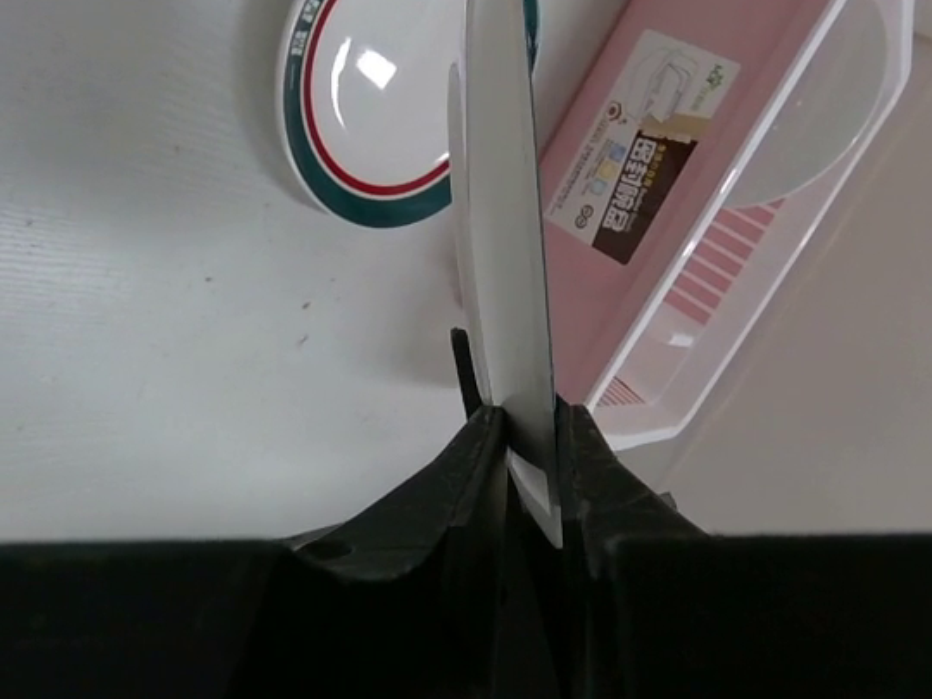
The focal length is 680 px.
Nudging the dish rack near (715, 4) so it sits further from the image's vertical centre line means moving it which way, left or right? Return JSON.
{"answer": "right"}
Should someone behind the camera, looking the same way, grab the dish rack near (715, 4) with their right or left hand to avoid reaching across their body? Return JSON.
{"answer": "right"}
